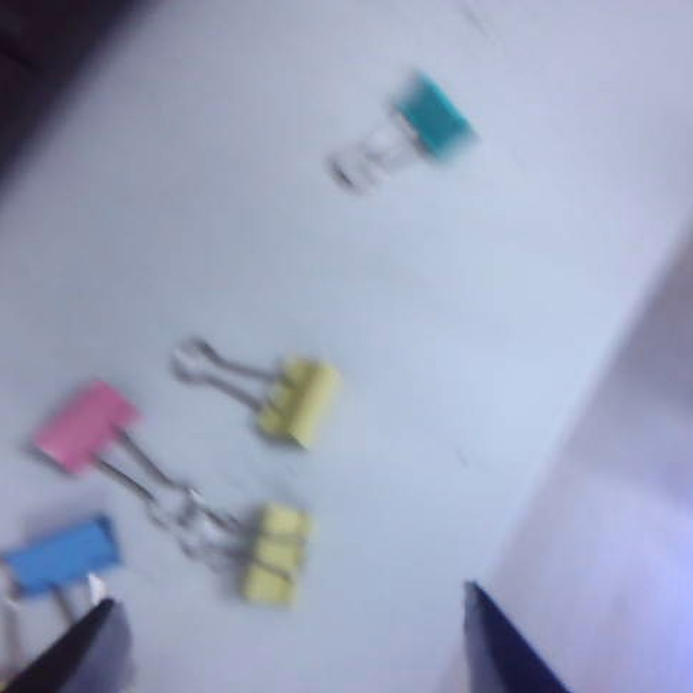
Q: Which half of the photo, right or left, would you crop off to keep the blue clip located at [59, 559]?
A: Right
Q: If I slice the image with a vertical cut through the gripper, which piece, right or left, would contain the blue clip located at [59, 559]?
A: Left
